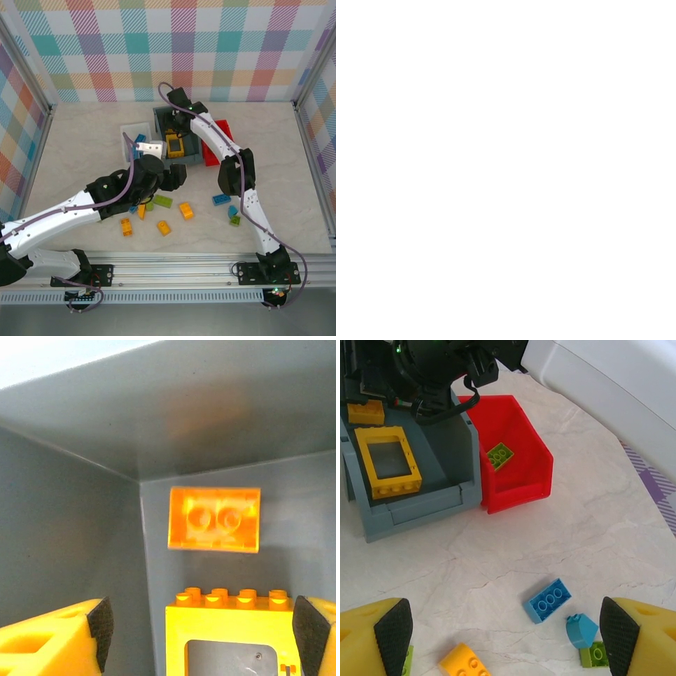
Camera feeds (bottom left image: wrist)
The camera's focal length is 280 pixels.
<question>Measured only along the gripper's pointing direction, how far away from the fingertips is the orange brick @ [215, 519]?</question>
<answer>The fingertips would draw even with the orange brick @ [215, 519] after a forward move of 0.061 m.</answer>
<question>To aim straight at the orange brick @ [215, 519], how far up or down in the end effector's frame should the gripper travel?</question>
<answer>Looking through the wrist camera, the vertical separation between the gripper's forward line and the orange brick @ [215, 519] is 0.003 m up.</answer>
<question>Work out where to send the fingers, relative to themselves, to reach the deep grey bin @ [256, 417].</question>
<answer>The gripper-frame move from the fingertips to the deep grey bin @ [256, 417] is 0.021 m to the right, 0.058 m up and 0.040 m forward.</answer>
<question>Quick one: lateral offset from the jaws to the orange brick @ [215, 519]?</question>
<answer>I need to move sideways to line up with the orange brick @ [215, 519], and the move is 0.008 m to the right.</answer>
